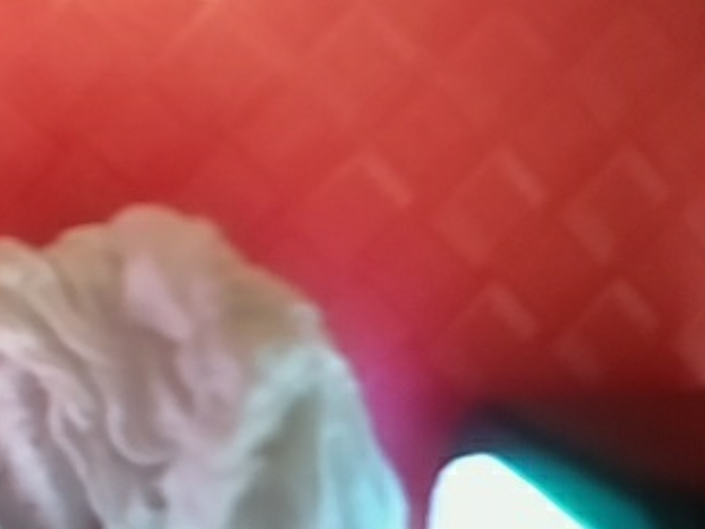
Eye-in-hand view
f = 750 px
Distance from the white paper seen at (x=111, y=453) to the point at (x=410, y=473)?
2.7 cm
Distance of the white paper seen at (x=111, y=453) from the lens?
It's about 5.6 cm away.
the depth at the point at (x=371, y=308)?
The depth is 6.3 cm.
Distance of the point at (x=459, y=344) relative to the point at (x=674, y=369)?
They're about 2.1 cm apart.
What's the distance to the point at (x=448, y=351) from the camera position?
Roughly 6.7 cm.
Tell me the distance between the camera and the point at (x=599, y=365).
About 7.1 cm from the camera.
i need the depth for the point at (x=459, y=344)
Roughly 6.7 cm.
